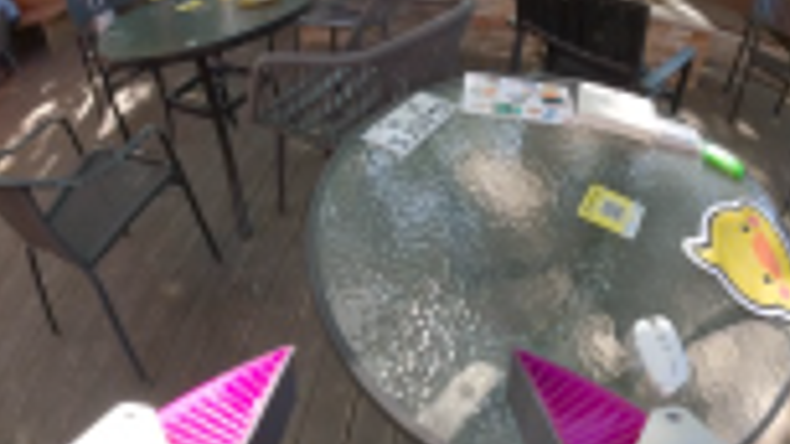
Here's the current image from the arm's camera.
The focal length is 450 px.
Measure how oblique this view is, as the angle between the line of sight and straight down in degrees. 45
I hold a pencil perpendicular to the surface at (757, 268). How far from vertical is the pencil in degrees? 1
